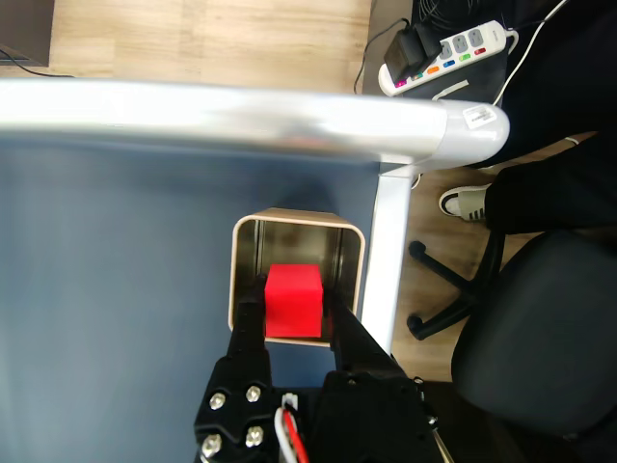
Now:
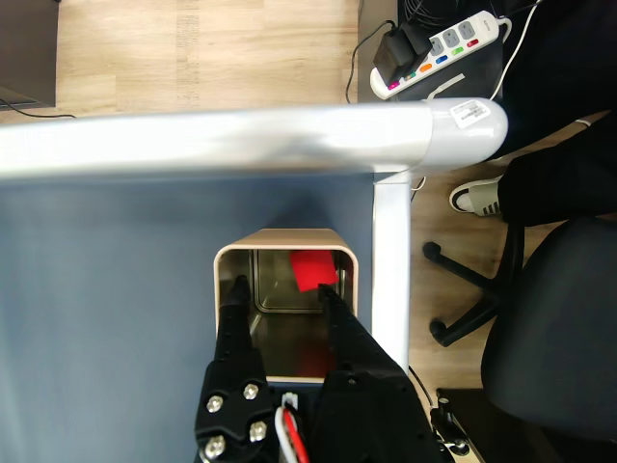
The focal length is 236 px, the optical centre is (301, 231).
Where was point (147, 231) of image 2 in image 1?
[153, 199]
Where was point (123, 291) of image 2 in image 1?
[125, 256]
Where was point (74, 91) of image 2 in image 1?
[70, 52]
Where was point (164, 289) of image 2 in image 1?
[166, 258]
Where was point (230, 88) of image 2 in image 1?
[235, 67]
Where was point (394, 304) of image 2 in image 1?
[384, 288]
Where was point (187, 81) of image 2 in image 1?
[190, 54]
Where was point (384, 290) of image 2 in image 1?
[375, 275]
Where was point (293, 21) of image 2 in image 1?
[305, 6]
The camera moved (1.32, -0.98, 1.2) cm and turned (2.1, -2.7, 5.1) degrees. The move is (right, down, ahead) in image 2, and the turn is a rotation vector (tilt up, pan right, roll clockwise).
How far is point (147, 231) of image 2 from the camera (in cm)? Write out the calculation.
Same point in image 1: (153, 199)
Lens distortion: small
Without the rotation = (153, 199) rotated by (-2.1, 2.7, -5.1) degrees = (167, 221)
Parallax in x = 167 − 147 = 20 px
Pixels from centre = 167 − 301 = -134 px
Depth = (focal length × move right − pixels from centre × move ahead) / parallax = (236 × 1.32 − (-134) × 1.2) / 20 = (311.52 − (-160.8)) / 20 = 472.32 / 20 = 23.6 cm
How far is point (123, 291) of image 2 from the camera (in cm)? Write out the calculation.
Same point in image 1: (125, 256)
Lens distortion: small
Without the rotation = (125, 256) rotated by (-2.1, 2.7, -5.1) degrees = (144, 278)
Parallax in x = 144 − 123 = 21 px
Pixels from centre = 144 − 301 = -157 px
Depth = (focal length × move right − pixels from centre × move ahead) / parallax = (236 × 1.32 − (-157) × 1.2) / 21 = (311.52 − (-188.4)) / 21 = 499.92 / 21 = 23.8 cm
